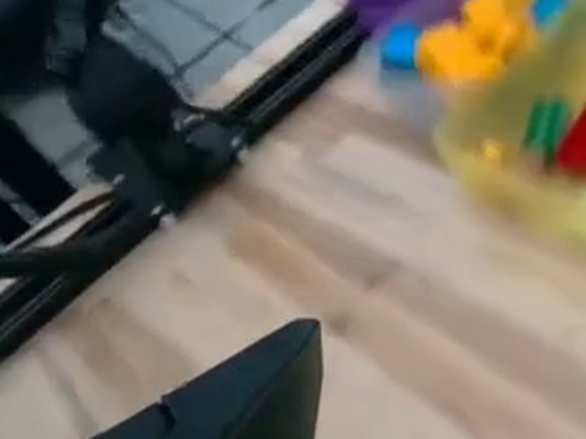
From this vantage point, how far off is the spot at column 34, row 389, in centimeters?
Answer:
~66.7 centimeters
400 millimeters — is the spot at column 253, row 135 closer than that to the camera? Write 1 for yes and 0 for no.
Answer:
0
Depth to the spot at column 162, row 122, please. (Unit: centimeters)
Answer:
~73.7 centimeters
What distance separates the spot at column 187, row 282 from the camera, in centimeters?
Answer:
~66.8 centimeters
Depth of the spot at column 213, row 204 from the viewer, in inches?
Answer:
~29.1 inches
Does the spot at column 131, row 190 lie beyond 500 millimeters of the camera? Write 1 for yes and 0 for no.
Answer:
1
